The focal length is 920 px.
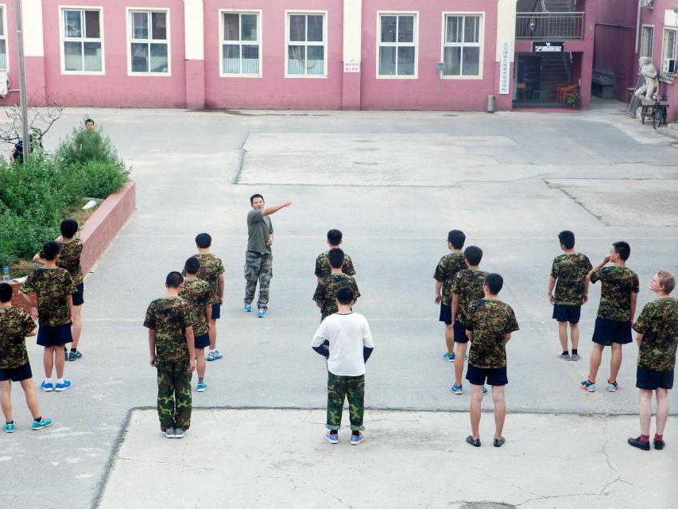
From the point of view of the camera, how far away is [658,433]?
7.78 meters

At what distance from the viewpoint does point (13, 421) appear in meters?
8.01

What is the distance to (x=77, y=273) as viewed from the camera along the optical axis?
9.90 m

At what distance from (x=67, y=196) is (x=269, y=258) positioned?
5.04 metres

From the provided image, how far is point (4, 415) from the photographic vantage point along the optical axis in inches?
319

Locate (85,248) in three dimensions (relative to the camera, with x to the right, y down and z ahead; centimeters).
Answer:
(-356, -8, 1294)

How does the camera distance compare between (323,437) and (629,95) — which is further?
(629,95)

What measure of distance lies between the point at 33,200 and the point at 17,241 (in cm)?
152

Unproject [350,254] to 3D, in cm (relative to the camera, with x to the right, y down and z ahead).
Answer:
(19, -1, 1460)

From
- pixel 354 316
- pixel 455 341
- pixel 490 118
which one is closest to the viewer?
pixel 354 316

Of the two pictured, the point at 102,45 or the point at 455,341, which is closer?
the point at 455,341

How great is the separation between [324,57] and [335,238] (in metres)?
26.5

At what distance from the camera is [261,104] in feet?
115

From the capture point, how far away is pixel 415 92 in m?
35.2

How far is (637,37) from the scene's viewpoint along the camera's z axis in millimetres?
36201

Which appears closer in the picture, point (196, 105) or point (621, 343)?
point (621, 343)

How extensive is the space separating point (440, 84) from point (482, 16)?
2945 millimetres

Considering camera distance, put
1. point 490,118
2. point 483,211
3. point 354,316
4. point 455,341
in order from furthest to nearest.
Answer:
1. point 490,118
2. point 483,211
3. point 455,341
4. point 354,316

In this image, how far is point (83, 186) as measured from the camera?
1635 cm

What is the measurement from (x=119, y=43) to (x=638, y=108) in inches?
752

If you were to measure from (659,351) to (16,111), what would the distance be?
25628mm

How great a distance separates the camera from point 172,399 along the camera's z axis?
7.90 meters

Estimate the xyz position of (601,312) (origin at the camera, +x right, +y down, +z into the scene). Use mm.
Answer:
(2544, 559, 8978)
